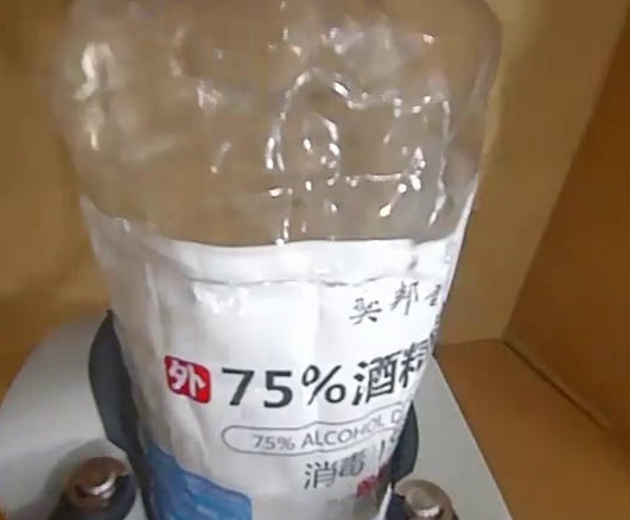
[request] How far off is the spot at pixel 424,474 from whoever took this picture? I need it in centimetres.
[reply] 9.7
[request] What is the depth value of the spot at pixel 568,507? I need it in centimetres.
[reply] 21.9
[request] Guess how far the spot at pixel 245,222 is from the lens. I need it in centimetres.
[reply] 7.2
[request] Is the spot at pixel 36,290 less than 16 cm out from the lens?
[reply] No
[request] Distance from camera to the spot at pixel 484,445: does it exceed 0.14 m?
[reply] Yes
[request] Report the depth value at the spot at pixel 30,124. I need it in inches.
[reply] 7.1
